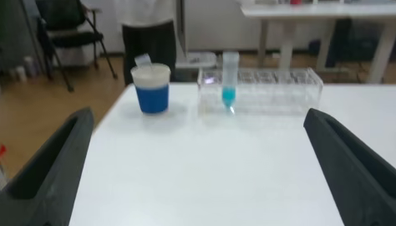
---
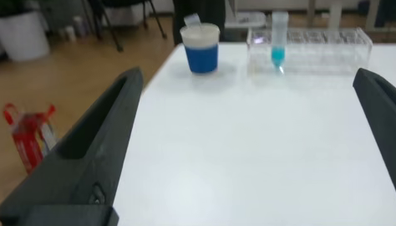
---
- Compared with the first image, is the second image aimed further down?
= yes
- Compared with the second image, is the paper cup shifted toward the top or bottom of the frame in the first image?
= bottom
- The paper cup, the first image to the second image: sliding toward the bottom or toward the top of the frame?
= toward the top
